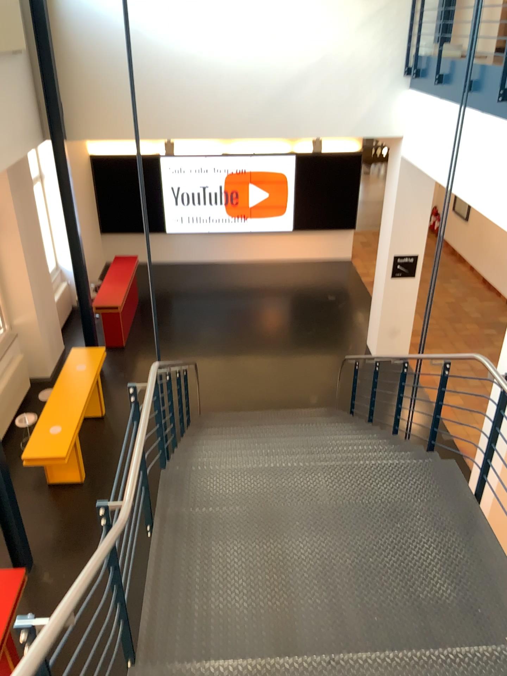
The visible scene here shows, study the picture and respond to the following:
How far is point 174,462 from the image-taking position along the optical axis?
14.7ft

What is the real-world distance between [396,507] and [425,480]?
1.15 ft

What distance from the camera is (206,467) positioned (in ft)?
13.9

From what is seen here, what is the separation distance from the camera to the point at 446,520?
11.9ft

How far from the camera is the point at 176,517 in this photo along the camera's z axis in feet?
11.9

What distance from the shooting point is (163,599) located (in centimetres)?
311

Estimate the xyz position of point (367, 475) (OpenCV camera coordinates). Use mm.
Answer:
(817, 1031, 4016)

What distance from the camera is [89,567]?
1.77m

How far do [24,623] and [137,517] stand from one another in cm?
168

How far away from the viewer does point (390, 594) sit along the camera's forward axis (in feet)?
10.3

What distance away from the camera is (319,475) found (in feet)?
13.3

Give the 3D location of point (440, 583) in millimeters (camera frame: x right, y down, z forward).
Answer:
(1074, 1441, 3209)

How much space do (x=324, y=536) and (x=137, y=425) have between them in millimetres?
1446

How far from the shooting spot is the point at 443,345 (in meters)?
4.53

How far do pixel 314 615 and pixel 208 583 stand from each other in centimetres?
61

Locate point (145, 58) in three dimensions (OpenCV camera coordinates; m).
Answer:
(-0.80, -2.04, 4.22)
